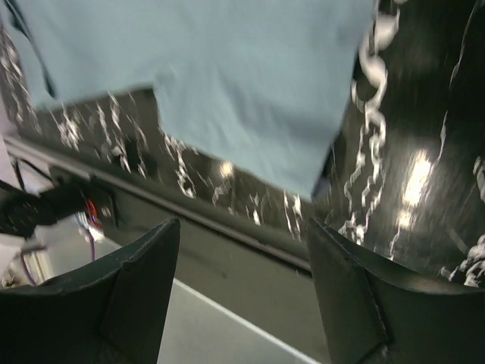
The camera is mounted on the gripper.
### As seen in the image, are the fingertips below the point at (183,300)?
no

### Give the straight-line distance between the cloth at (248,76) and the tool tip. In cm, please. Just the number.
18.0

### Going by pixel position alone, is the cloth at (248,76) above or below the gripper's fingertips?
above

